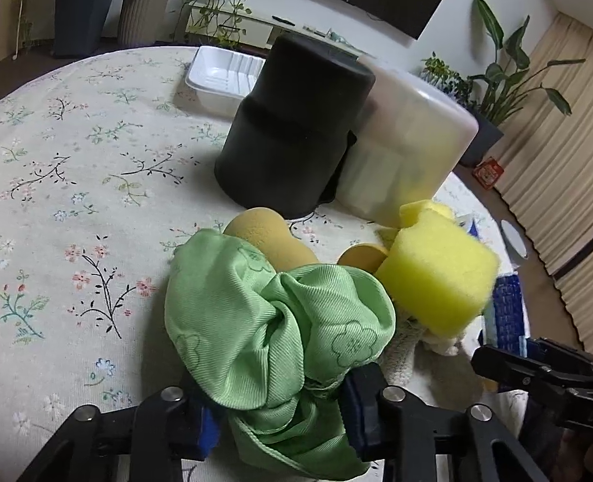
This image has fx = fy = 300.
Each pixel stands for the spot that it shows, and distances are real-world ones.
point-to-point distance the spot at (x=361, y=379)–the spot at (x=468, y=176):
2814 mm
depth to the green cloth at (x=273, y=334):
84 mm
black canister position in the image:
(x=298, y=131)
